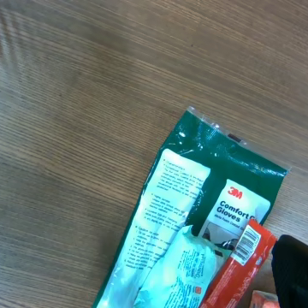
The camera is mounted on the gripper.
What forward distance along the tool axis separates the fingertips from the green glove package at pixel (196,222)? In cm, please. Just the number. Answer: 14.4
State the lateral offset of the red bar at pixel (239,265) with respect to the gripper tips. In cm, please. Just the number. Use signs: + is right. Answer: +9.6
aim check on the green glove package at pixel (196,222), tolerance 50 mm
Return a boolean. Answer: False
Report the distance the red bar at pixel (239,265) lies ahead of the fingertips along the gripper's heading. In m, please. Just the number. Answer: 0.102
